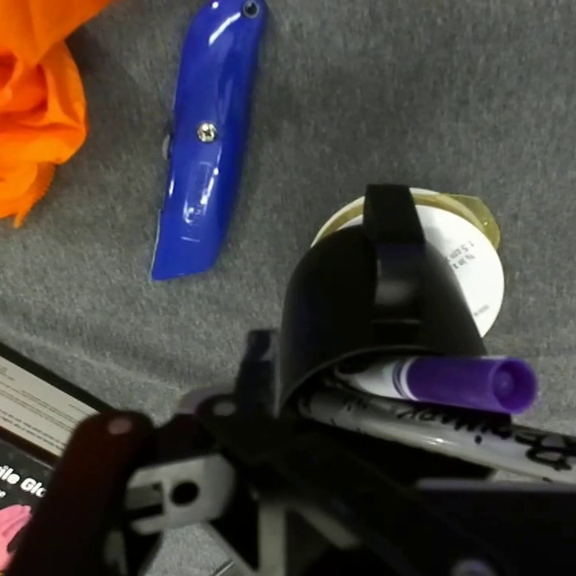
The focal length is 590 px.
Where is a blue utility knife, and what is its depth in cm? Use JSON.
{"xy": [226, 26], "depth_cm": 23.9}
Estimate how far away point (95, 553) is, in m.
0.08
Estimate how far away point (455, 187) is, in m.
0.29
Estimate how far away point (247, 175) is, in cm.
28.5
